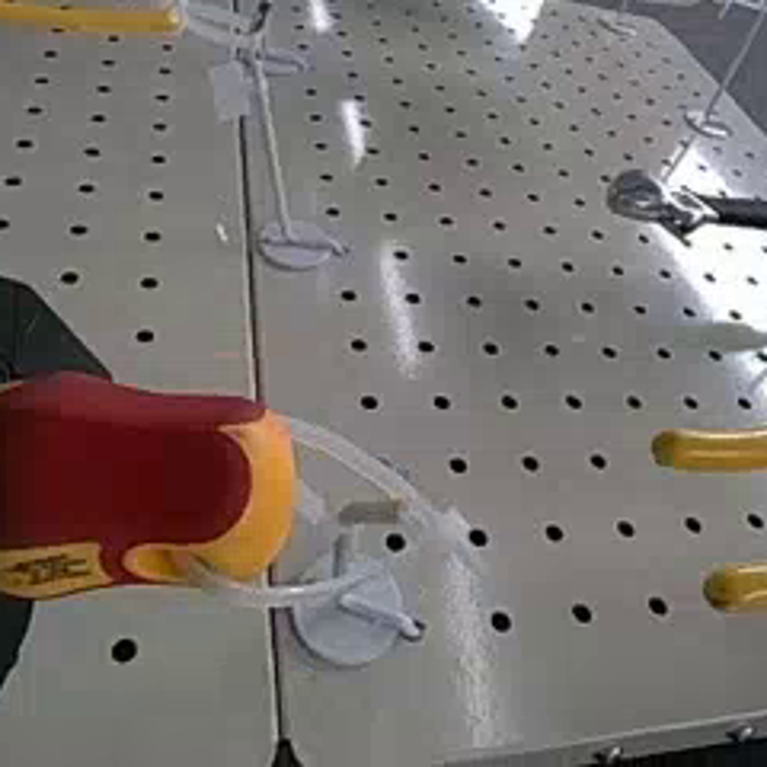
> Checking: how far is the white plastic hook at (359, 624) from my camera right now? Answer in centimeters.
20.4
